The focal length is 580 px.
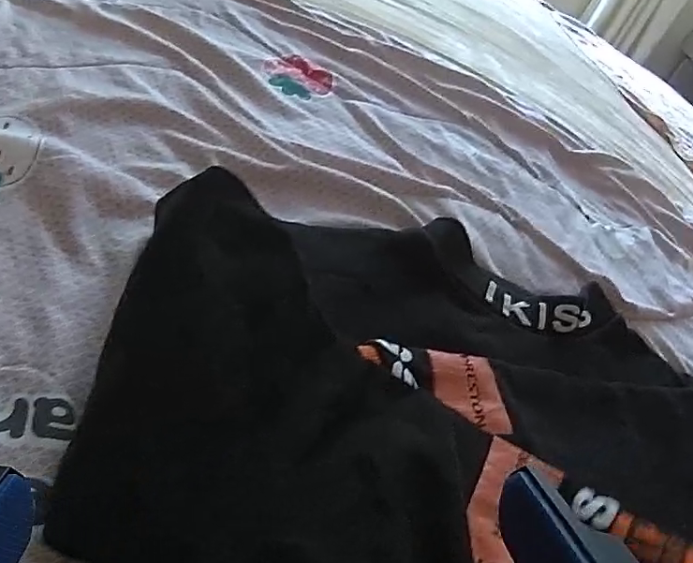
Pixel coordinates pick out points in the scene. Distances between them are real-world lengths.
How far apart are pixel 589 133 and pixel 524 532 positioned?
0.732 metres

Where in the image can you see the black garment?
(263, 395)

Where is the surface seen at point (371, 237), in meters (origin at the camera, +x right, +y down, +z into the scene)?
(0.014, -0.025, 0.323)

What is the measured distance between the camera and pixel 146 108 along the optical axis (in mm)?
326

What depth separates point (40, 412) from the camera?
0.179m

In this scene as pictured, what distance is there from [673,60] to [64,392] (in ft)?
11.151

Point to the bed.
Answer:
(169,30)

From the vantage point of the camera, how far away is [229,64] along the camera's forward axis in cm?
40.3

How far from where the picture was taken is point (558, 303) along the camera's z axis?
0.364 m

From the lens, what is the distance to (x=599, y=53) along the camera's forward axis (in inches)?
51.70

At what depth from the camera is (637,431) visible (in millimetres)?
327

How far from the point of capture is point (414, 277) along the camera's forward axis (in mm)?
322

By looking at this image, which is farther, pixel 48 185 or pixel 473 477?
pixel 48 185

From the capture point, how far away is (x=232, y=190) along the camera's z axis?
25.6 cm

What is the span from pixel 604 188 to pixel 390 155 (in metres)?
0.291

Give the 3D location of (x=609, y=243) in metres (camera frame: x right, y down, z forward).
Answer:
(0.251, -0.039, 0.509)

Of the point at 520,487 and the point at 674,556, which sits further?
the point at 674,556

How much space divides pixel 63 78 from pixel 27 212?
0.126 m

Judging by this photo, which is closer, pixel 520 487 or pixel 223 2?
pixel 520 487
